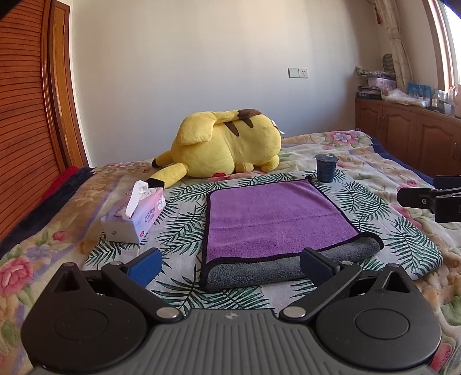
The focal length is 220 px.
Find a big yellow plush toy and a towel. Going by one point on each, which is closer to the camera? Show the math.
Big yellow plush toy: at (227, 144), depth ≈ 68.4 cm
Towel: at (277, 219), depth ≈ 41.1 cm
Comparison: 41.1 < 68.4
Closer: towel
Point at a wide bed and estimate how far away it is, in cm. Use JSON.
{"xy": [374, 161], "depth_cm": 72.2}
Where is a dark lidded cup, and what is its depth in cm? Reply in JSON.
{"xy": [326, 168], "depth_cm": 53.1}
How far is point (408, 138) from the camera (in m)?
1.048
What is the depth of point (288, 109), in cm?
159.1
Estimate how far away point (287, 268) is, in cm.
28.1
